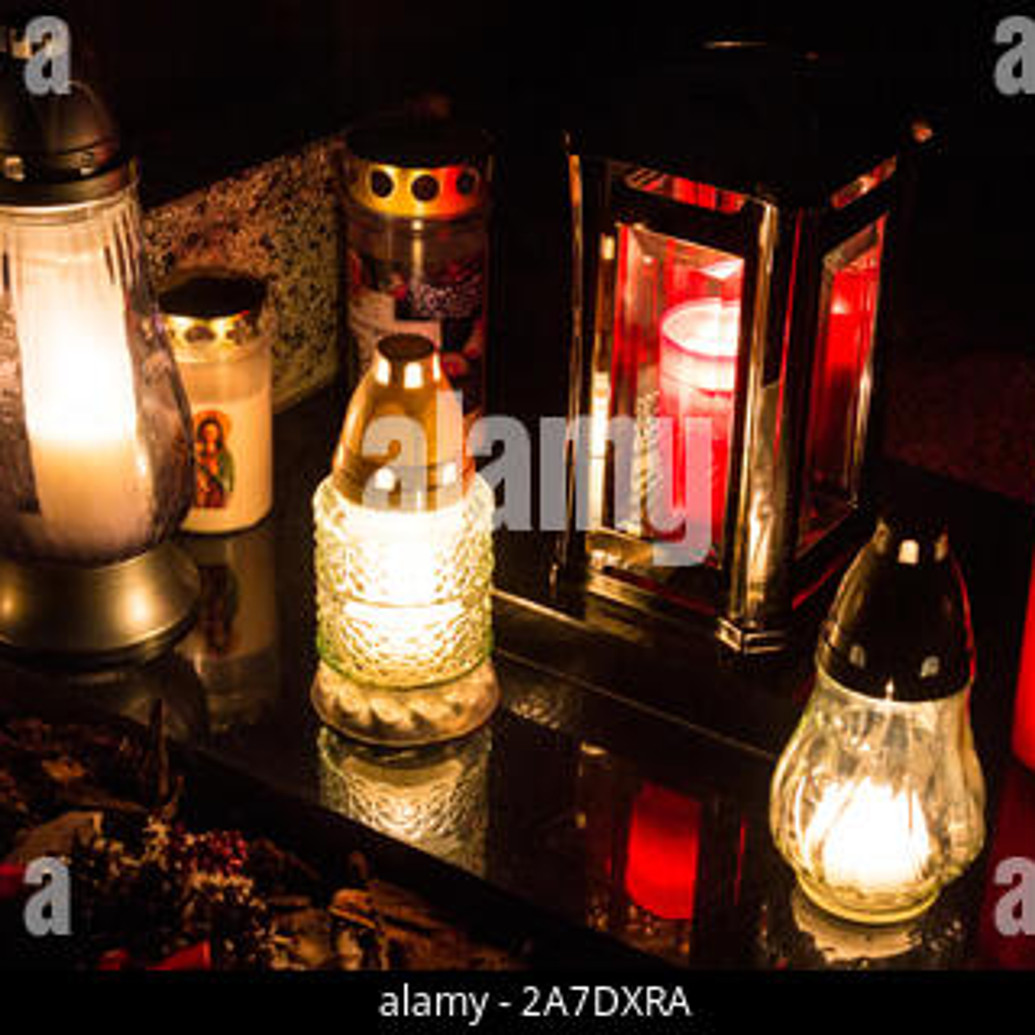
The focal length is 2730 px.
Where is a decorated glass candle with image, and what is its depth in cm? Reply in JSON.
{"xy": [224, 396], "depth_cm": 135.2}
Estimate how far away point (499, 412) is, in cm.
144.6
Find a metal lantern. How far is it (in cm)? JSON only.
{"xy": [63, 383], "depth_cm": 125.2}
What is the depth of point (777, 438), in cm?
120.8
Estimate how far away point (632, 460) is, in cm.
126.8
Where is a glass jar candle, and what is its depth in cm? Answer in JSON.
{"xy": [402, 561], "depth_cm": 122.9}
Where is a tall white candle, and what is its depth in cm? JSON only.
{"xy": [79, 392], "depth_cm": 125.4}
